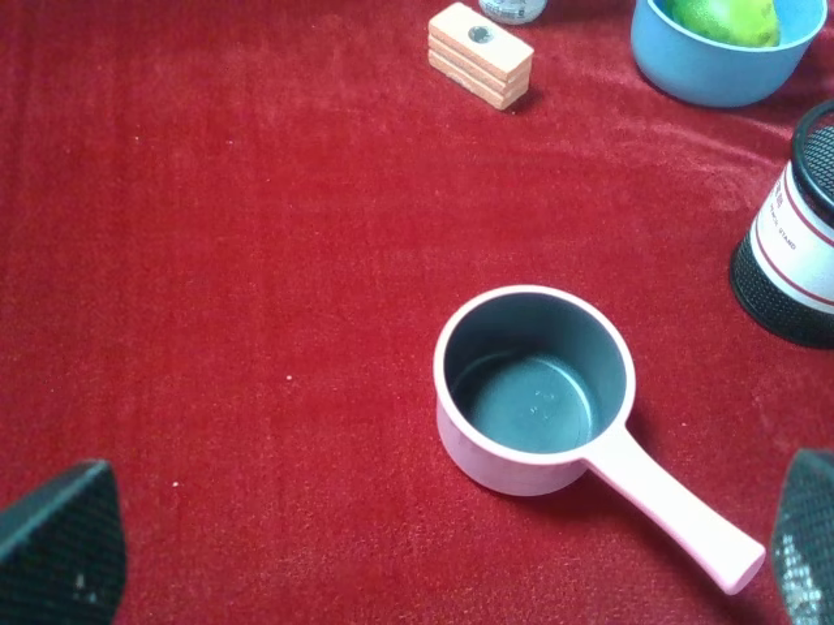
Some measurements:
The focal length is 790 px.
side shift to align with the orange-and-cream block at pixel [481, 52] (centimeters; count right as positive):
3.4
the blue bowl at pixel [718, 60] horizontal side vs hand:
right
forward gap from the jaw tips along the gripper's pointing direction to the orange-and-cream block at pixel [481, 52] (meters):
0.406
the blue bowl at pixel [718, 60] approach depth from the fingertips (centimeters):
38.7
